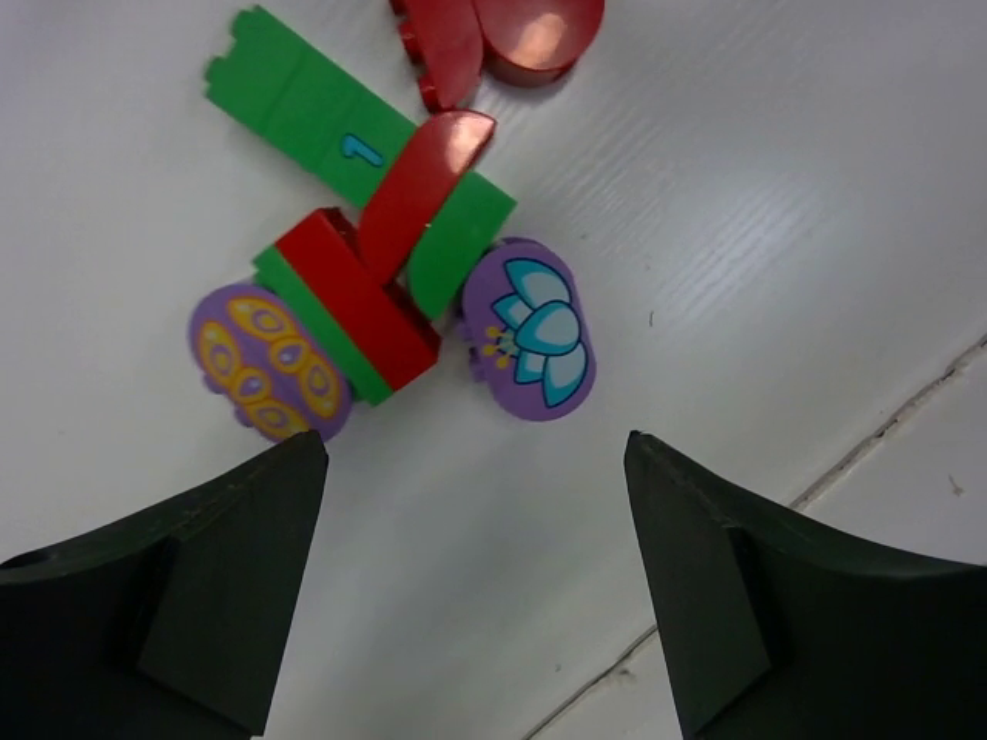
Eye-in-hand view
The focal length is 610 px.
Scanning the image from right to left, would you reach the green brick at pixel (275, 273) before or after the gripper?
after
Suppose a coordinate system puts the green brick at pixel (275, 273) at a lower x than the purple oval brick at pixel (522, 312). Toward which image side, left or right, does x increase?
right
